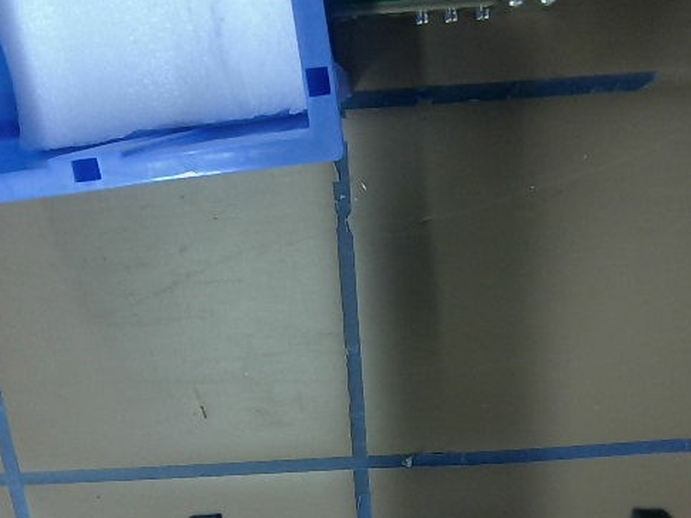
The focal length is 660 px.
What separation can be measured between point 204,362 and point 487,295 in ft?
0.618

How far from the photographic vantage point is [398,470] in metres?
0.445

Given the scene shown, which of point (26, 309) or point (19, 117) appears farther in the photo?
point (26, 309)

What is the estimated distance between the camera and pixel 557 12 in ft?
1.222

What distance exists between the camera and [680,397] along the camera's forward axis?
0.424 meters

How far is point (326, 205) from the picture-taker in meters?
0.404

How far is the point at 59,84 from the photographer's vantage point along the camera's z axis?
36.1 centimetres

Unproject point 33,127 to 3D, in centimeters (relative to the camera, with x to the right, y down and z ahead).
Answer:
(-16.8, -7.1, 36.7)

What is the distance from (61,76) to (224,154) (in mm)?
153

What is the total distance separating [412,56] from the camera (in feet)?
1.252

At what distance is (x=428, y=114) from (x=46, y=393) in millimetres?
307

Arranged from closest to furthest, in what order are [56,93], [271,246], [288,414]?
[56,93] < [271,246] < [288,414]

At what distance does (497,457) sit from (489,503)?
0.036 m

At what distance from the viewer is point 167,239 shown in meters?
0.414

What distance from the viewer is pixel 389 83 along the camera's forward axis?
1.266 ft

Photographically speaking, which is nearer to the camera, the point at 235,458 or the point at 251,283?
the point at 251,283

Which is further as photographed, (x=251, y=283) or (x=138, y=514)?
(x=138, y=514)

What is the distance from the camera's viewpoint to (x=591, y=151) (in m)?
0.390

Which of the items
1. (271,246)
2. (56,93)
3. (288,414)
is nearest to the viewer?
(56,93)

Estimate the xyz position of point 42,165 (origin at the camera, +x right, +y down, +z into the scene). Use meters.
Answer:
(-0.120, -0.037, 0.268)

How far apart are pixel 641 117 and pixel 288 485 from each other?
0.328m

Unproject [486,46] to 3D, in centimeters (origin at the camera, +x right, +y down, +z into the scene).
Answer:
(8.0, -12.1, 37.9)

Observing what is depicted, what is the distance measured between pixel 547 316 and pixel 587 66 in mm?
152
